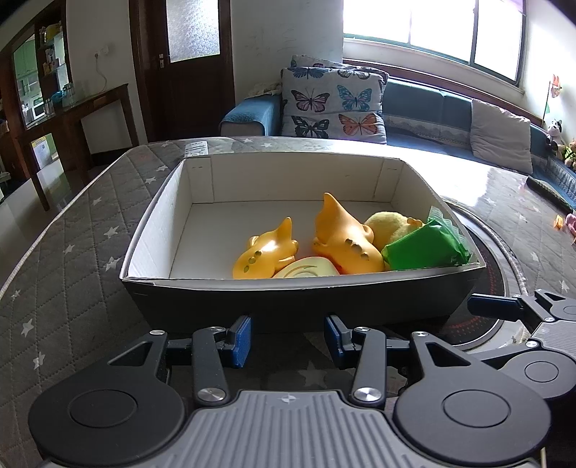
What's the real length of the yellow toy at column 270, row 251, longest dimension?

0.06 metres

Work out how far the box at column 216, row 200 is from the yellow plush chick at column 388, row 226.

0.21 metres

